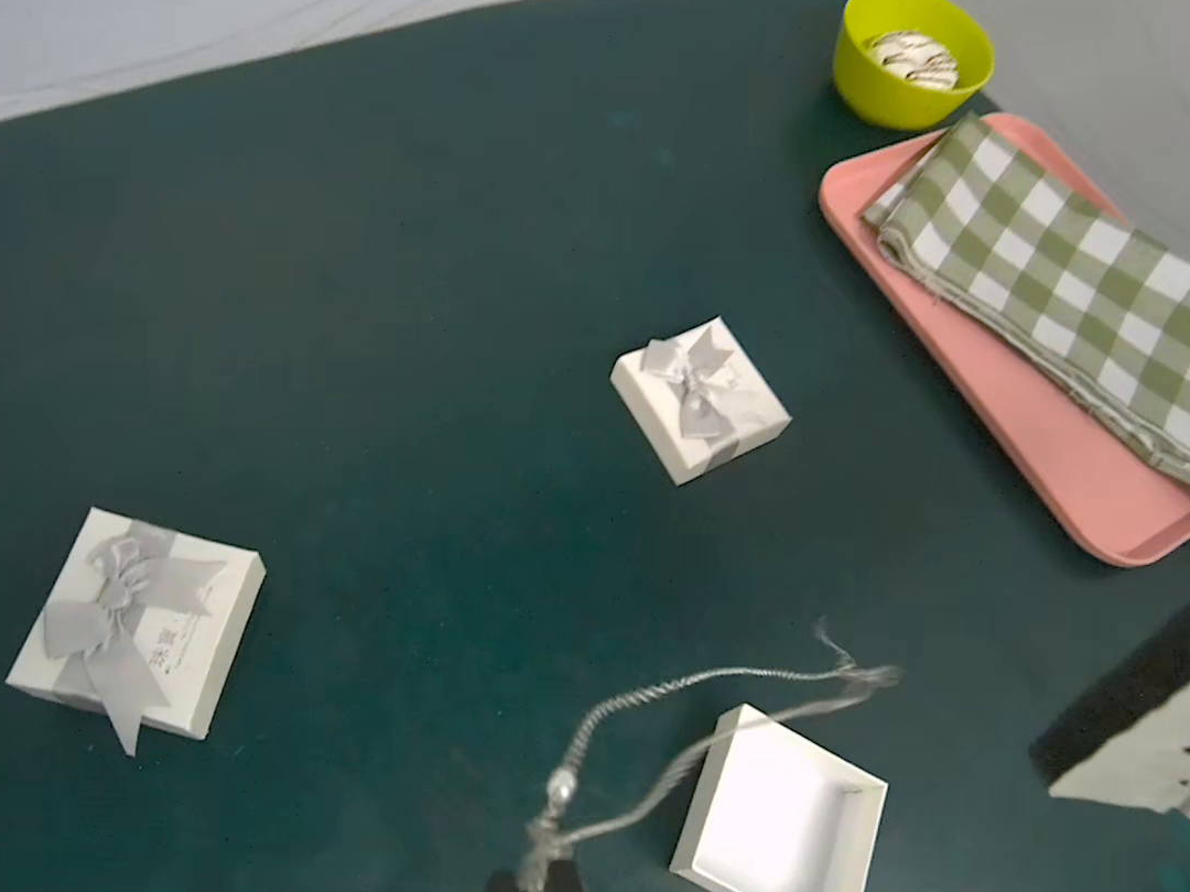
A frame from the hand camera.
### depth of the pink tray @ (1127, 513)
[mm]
442 mm

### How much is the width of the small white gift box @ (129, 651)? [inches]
3.1 in

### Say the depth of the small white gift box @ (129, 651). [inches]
12.0 in

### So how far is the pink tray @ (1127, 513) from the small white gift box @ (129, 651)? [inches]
21.3 in

